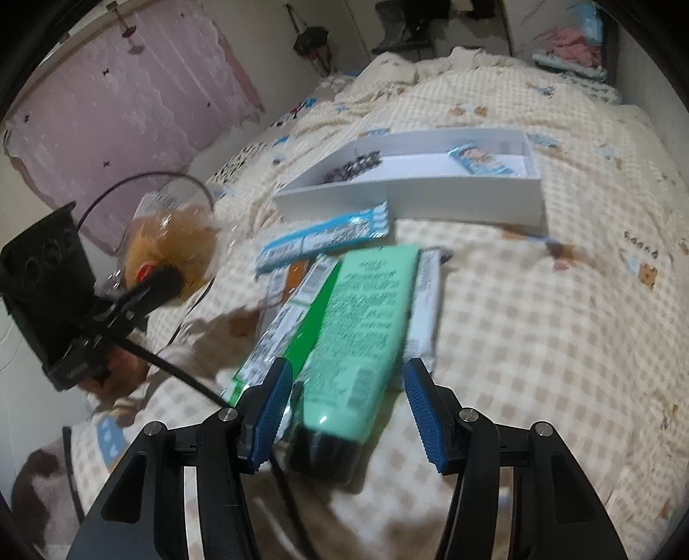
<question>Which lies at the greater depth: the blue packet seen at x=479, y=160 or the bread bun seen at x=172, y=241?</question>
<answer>the blue packet</answer>
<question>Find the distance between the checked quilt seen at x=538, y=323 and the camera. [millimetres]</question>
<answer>120 millimetres</answer>
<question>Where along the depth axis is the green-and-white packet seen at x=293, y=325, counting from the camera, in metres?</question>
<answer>0.151 metres</answer>
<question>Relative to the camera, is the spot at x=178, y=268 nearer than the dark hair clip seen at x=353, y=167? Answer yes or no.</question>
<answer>yes</answer>
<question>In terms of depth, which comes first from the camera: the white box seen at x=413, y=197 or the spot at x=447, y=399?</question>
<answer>the spot at x=447, y=399</answer>
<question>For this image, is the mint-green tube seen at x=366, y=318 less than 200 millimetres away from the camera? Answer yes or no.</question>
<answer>yes</answer>
